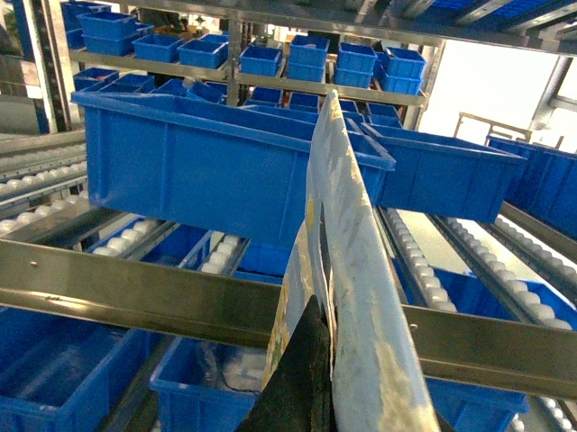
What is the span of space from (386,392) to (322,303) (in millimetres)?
29

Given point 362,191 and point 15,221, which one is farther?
point 15,221

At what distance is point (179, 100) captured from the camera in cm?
76.6

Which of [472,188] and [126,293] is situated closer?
[126,293]

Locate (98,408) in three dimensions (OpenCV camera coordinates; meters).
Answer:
(-0.409, 0.387, 0.741)

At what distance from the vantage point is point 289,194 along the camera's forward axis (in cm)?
52.9

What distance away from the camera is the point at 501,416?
740 millimetres

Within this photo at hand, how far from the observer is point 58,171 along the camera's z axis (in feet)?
2.750

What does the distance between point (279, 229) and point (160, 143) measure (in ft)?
0.697

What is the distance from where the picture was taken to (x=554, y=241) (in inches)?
31.56

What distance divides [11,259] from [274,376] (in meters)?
0.503

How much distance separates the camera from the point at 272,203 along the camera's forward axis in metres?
0.539

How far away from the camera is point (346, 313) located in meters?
0.075

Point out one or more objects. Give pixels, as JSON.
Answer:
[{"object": "bag", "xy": [348, 297]}]

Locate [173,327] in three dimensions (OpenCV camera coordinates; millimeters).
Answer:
(-149, 128, 438)

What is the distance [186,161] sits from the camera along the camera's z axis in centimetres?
52.6

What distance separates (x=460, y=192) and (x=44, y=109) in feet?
4.076

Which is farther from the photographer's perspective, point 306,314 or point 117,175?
point 117,175
